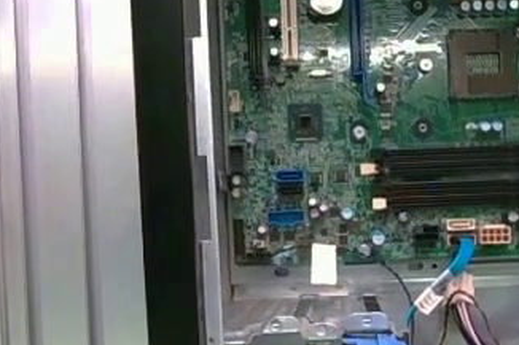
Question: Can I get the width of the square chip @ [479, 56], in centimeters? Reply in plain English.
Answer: The estimated width of the square chip @ [479, 56] is 4.2 cm.

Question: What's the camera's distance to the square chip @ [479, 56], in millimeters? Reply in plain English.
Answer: Looking through the camera, the square chip @ [479, 56] is about 388 mm away.

